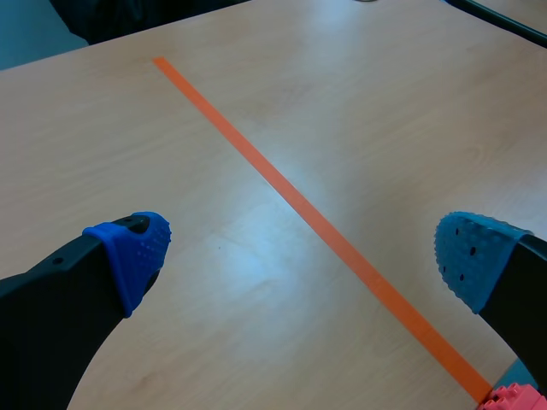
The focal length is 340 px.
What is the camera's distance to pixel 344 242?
1.105ft

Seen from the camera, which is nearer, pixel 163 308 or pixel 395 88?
pixel 163 308

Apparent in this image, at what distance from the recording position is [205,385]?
26.2 centimetres

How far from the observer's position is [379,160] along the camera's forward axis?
399mm

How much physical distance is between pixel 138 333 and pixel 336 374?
168mm

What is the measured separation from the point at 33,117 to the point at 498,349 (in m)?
0.568

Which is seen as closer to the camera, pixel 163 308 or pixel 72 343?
pixel 72 343

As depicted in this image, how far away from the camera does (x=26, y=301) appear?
0.208 ft

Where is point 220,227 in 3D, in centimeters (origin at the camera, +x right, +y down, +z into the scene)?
(-5.6, 1.6, 34.1)

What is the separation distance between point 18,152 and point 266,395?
0.384 metres

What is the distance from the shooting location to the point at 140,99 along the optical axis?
0.446 meters

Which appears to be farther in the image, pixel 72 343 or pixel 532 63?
pixel 532 63

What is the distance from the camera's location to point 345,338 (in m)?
0.285

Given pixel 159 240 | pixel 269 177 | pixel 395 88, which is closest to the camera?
pixel 159 240

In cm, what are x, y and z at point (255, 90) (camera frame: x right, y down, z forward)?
(-2.8, -16.8, 46.4)

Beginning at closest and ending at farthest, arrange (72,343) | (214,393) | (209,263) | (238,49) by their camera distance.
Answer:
(72,343) → (214,393) → (209,263) → (238,49)

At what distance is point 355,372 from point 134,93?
429mm

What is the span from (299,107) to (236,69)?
0.395 ft

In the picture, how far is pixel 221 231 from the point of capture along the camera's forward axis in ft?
1.113

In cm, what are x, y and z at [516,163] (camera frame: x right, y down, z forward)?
(29.2, -5.8, 40.4)

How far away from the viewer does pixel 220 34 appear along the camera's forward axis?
540 mm

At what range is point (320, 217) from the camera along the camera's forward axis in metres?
0.352

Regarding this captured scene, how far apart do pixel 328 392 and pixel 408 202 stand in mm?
212
